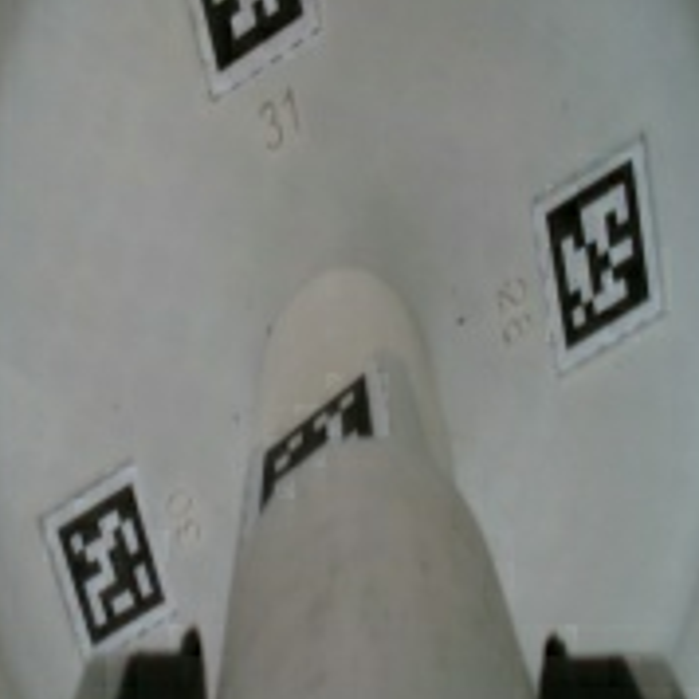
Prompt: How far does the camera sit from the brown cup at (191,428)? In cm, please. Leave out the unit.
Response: not in view

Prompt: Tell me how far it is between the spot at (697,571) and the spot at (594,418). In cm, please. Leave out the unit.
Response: 3.7

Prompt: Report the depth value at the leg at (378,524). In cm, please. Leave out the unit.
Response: 7.3

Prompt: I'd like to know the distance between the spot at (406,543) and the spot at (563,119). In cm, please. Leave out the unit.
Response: 8.9

